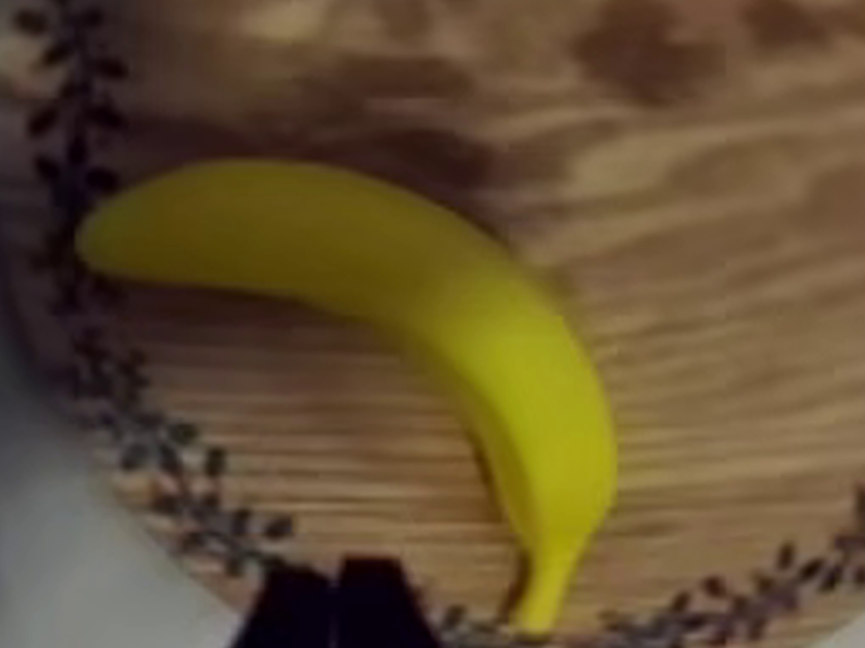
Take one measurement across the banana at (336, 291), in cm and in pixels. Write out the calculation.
Actual size ≈ 12.2 cm
Edge pixels: (189, 167), (602, 514)
Size in pixels = √((602 − 189)² + (514 − 167)²) = 539 px
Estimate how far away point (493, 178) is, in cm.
30.7
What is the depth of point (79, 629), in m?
0.303
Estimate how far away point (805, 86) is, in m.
0.323
